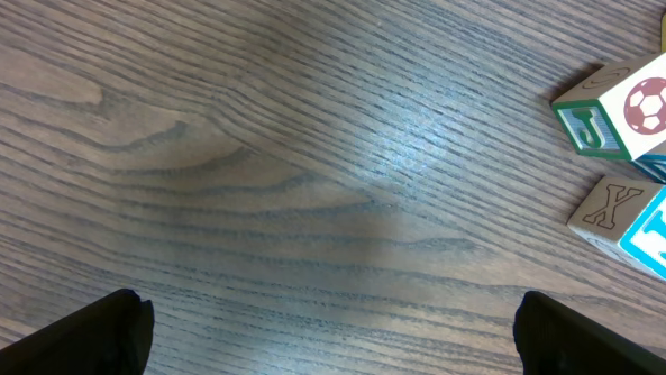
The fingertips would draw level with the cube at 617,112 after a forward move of 6.4 cm.
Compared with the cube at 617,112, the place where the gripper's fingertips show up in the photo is lower.
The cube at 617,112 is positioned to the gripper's right.
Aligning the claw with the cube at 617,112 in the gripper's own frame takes 11.3 cm right and 3.6 cm up.
